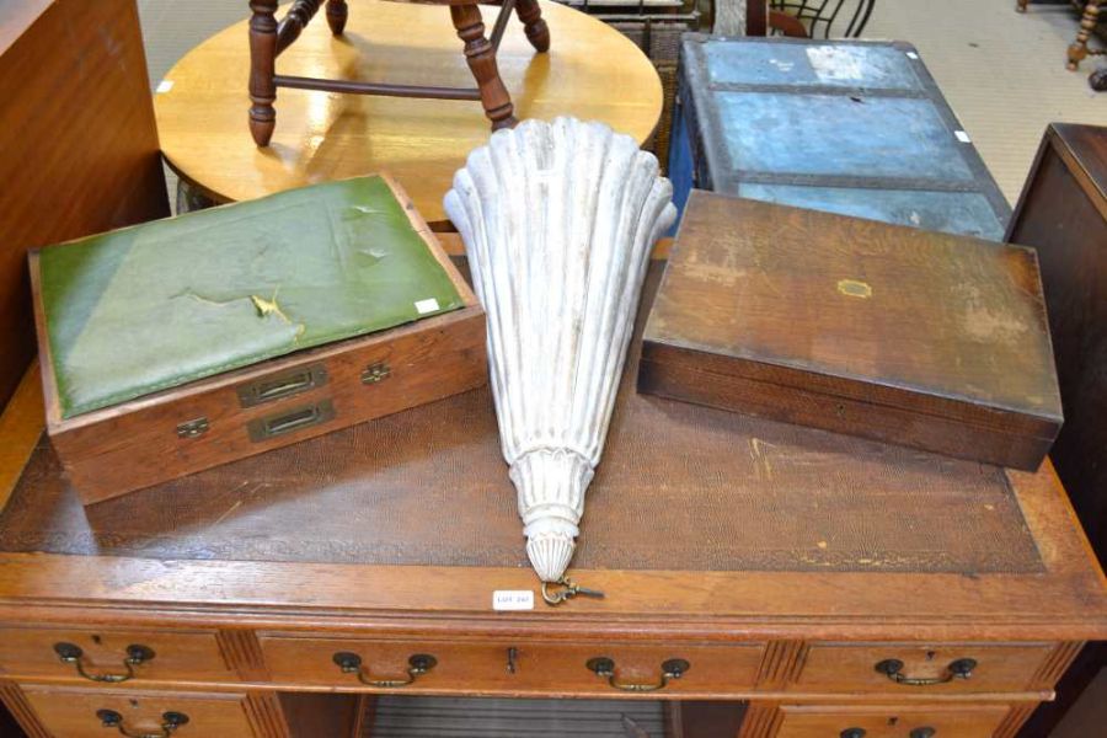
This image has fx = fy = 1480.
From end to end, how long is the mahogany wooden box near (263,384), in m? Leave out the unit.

0.49

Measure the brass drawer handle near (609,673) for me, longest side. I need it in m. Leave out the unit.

0.10

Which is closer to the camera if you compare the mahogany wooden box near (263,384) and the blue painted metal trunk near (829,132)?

mahogany wooden box

